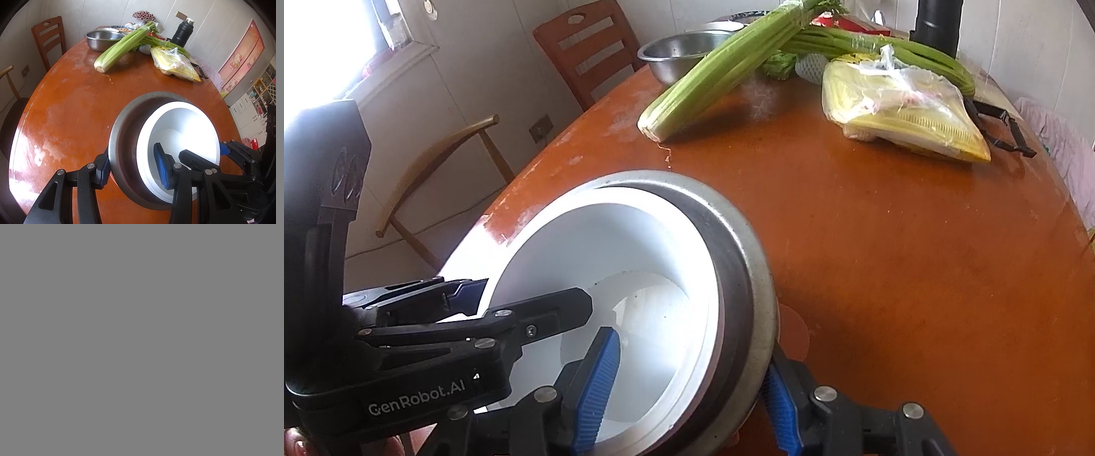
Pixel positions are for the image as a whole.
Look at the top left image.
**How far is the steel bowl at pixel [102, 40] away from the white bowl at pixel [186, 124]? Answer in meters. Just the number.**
0.360

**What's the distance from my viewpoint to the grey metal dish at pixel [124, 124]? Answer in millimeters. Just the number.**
107

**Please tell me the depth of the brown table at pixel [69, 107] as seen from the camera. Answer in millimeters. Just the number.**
190

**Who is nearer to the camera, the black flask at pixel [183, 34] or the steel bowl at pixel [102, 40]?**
steel bowl

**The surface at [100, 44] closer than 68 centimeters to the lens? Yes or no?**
Yes.

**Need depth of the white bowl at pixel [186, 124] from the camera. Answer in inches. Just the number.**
5.2

